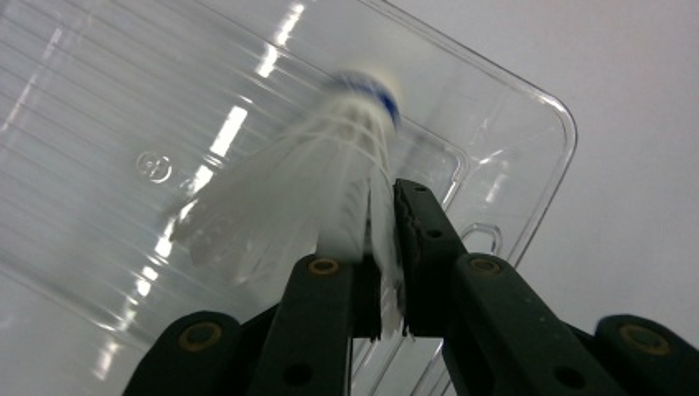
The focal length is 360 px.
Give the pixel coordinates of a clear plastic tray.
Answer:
(513, 124)

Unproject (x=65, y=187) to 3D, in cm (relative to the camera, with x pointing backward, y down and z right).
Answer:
(-16.3, -0.5, -13.1)

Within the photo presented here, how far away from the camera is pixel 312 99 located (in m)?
0.165

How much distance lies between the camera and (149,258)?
0.165 meters

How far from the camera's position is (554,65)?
168mm

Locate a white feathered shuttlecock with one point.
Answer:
(330, 165)

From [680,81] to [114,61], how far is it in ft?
0.874

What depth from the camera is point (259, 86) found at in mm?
164

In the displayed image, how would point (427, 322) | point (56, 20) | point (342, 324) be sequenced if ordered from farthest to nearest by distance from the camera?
point (56, 20)
point (427, 322)
point (342, 324)

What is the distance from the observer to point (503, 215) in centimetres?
16.8

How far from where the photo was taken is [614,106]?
0.556 ft

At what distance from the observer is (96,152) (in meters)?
0.163

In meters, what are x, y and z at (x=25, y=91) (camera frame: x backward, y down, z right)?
(-0.162, -0.049, -0.148)

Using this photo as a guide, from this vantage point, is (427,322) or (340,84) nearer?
(427,322)

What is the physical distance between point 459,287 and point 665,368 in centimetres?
3.1

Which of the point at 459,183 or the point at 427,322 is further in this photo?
the point at 459,183

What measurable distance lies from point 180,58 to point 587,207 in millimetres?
203

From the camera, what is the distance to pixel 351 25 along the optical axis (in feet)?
0.543
